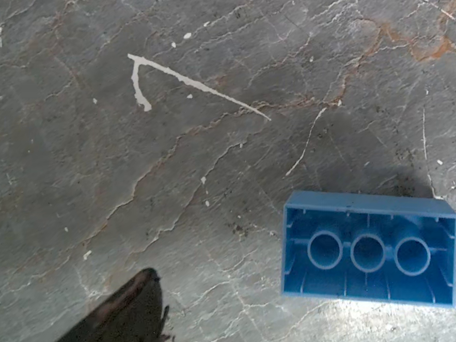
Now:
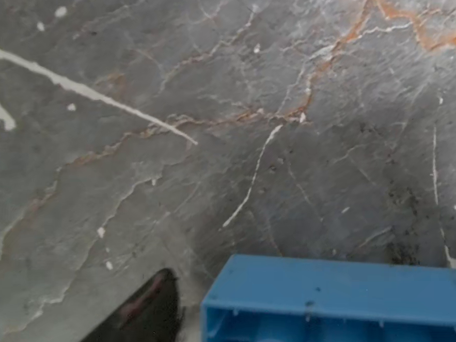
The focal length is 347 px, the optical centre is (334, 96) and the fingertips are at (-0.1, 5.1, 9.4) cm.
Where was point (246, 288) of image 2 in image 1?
[309, 199]
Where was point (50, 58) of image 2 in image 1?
[178, 65]
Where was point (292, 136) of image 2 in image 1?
[332, 114]
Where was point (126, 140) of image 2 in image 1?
[224, 118]
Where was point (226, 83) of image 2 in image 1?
[291, 81]
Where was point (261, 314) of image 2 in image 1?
[319, 214]
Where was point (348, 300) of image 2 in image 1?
[371, 204]
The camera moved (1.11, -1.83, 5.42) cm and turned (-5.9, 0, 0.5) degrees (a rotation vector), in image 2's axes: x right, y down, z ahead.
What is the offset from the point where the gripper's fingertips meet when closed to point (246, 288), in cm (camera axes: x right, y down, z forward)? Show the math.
Match in image 1: (309, 199)
Lens distortion: small
Corrected for the turn = (309, 199) rotated by (5.9, 0, -0.5) degrees = (310, 161)
Shift in y = 161 − 288 = -127 px
Pixels from centre = 161 − 96 = 65 px
Depth = (focal length × move down − pixels from centre × move ahead) ÷ shift = (347 × (-1.83) − 65 × 5.42) ÷ (-127) = (-635.01 − 352.3) ÷ (-127) = -987.31 ÷ (-127) = 7.8 cm
Right of the camera ≈ -2.0 cm
Down from the camera ≈ 4.0 cm
Offset = (right, down, depth) − fingertips = (-2.0, 4.0, 7.8) − (-0.1, 5.1, 9.4) = (-1.9, -1.1, -1.6) cm
Would the fingertips close on that exact spot? maybe
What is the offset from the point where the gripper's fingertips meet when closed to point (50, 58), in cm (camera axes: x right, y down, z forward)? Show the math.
Match in image 1: (178, 65)
Lens distortion: small
Corrected for the turn = (178, 65) rotated by (5.9, 0, -0.5) degrees = (175, 30)
Shift in x = 175 − 50 = 125 px
Pixels from centre = 175 − 334 = -159 px
Depth = (focal length × move right − pixels from centre × move ahead) ÷ shift = (347 × 1.11 − (-159) × 5.42) ÷ 125 = (385.17 − (-861.78)) ÷ 125 = 1246.95 ÷ 125 = 10.0 cm
Right of the camera = (x − centre x) × depth ÷ focal length = (50 − 334) × 10.0 ÷ 347 = -8.2 cm
Down from the camera = (y − centre y) × depth ÷ focal length = (58 − 96) × 10.0 ÷ 347 = -1.1 cm
Offset = (right, down, depth) − fingertips = (-8.2, -1.1, 10.0) − (-0.1, 5.1, 9.4) = (-8.1, -6.2, 0.6) cm
Would the fingertips close on that exact spot? no
